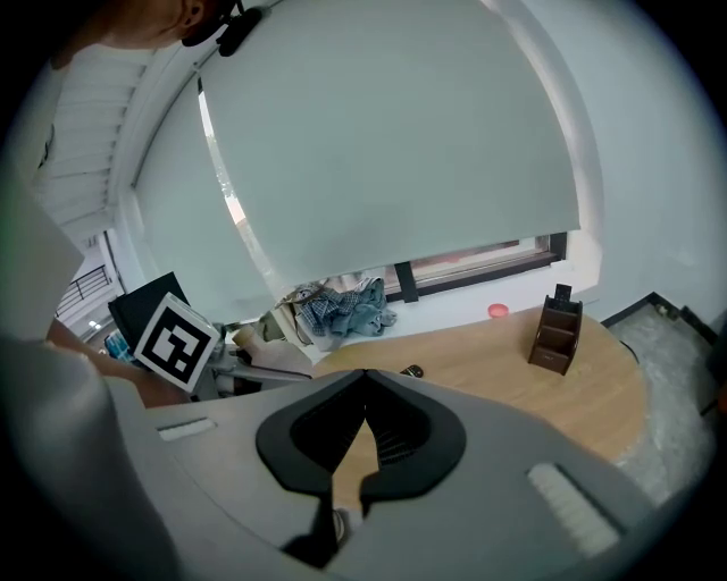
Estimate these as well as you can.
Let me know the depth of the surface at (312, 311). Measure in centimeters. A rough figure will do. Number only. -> 67
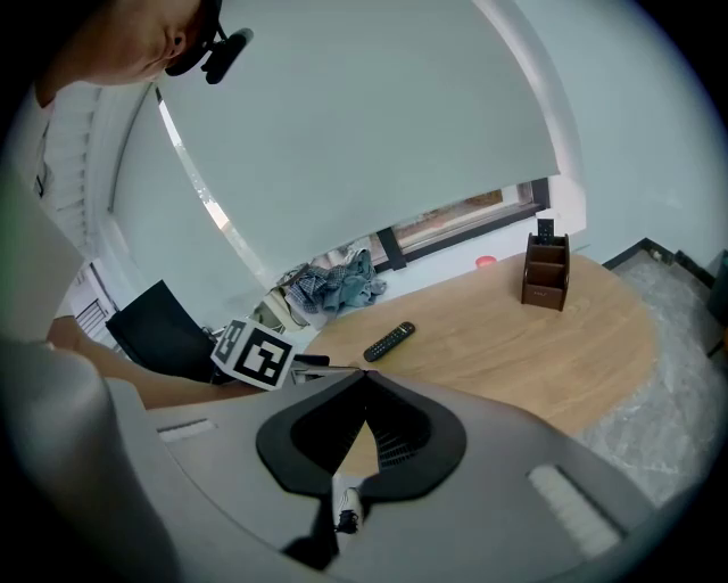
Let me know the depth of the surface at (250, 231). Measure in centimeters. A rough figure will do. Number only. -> 87
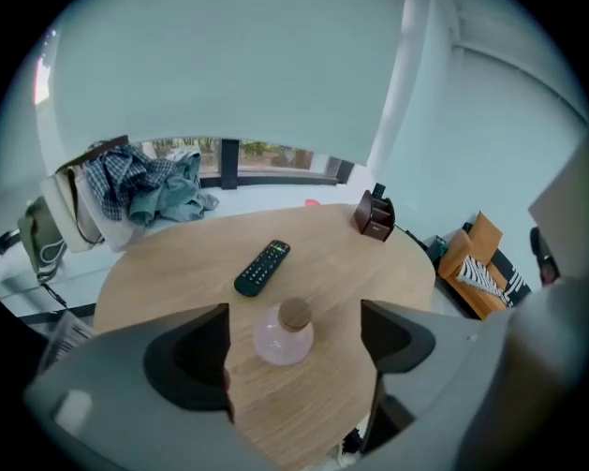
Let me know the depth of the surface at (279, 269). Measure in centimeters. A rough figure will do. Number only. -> 28
